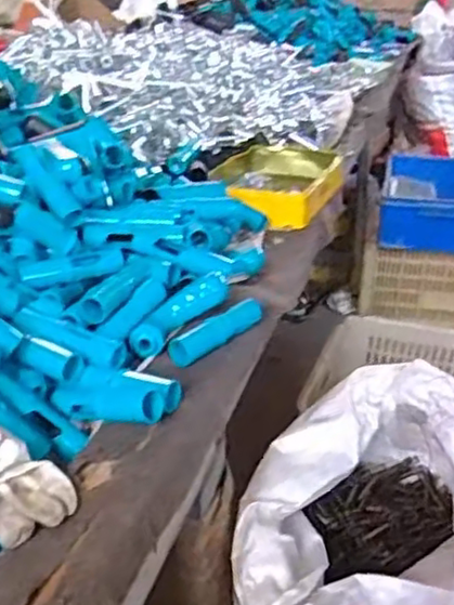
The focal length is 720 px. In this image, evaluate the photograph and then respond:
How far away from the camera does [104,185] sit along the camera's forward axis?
91.6 centimetres

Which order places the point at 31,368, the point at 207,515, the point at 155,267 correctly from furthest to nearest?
1. the point at 155,267
2. the point at 207,515
3. the point at 31,368

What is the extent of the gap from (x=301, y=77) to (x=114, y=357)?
5.097 ft

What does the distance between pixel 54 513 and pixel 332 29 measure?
2.459m

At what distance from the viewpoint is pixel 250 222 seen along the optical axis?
1.146m

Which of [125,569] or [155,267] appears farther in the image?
[155,267]

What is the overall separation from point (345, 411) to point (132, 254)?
330 millimetres

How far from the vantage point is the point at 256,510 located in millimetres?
801

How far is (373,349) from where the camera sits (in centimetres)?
150.4

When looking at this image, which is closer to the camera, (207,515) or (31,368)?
(31,368)

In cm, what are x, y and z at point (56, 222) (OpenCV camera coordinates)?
(-18.9, -8.9, 80.3)

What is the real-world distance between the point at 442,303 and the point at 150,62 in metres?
1.076

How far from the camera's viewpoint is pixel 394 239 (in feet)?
6.572

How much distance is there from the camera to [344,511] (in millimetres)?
1012

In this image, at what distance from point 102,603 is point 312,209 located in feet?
2.790

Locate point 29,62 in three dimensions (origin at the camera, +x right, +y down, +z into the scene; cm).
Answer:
(-38.5, -46.8, 142.2)

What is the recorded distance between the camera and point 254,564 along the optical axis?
0.765 metres

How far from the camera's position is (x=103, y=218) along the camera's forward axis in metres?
0.880

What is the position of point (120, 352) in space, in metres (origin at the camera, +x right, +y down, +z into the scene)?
(-0.103, 0.049, 0.698)

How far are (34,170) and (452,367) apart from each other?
38.51 inches

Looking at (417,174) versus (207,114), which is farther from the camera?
(417,174)

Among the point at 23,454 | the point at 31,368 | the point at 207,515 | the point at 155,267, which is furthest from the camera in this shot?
the point at 155,267

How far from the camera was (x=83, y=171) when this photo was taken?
87.1 centimetres
